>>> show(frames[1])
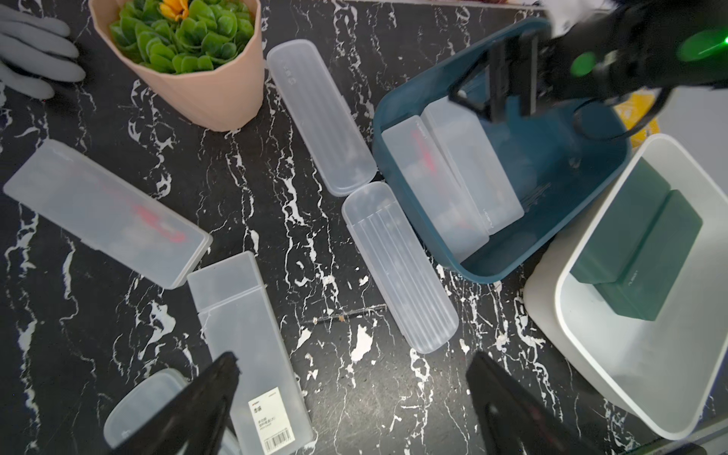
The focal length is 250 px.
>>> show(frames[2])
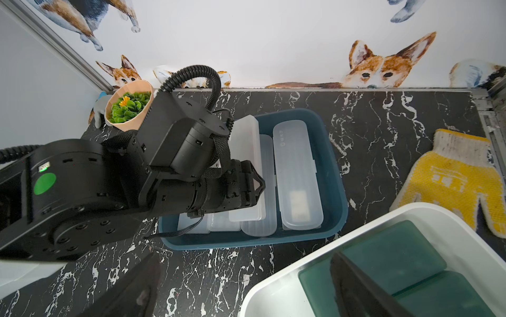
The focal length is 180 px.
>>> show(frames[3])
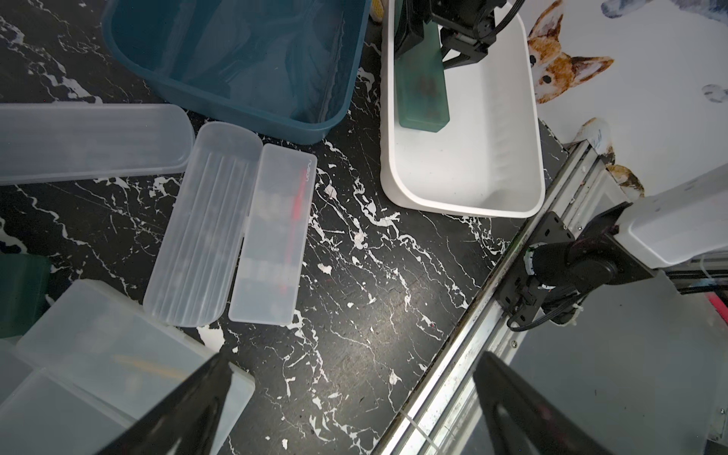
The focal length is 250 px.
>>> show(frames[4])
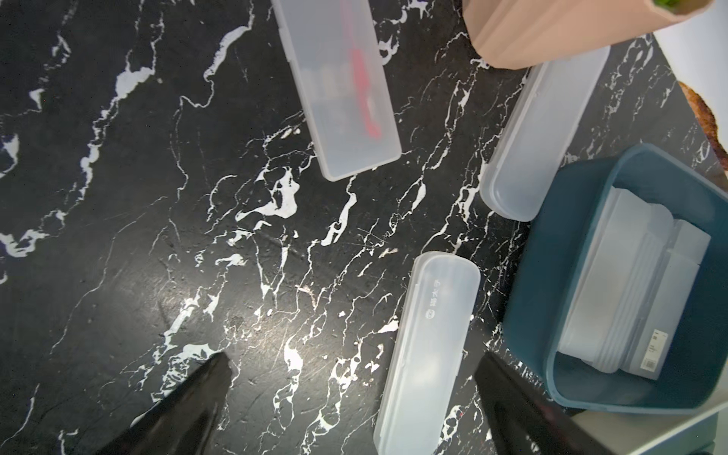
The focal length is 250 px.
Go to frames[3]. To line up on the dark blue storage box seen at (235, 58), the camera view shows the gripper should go up.
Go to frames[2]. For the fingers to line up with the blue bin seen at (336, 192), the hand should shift 0.157 m right.
